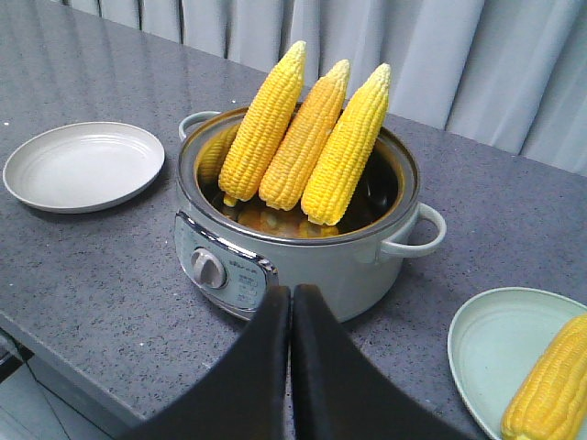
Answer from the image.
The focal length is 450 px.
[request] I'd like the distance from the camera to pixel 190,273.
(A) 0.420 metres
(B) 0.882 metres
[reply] A
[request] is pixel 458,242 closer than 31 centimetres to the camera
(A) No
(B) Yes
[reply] A
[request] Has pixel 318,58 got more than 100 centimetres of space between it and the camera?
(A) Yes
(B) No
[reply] B
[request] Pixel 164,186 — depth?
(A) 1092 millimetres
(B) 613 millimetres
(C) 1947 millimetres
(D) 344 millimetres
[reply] B
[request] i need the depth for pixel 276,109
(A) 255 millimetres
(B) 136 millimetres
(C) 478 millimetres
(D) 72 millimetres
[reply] C
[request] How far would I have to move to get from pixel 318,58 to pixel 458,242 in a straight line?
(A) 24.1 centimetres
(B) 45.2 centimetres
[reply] B
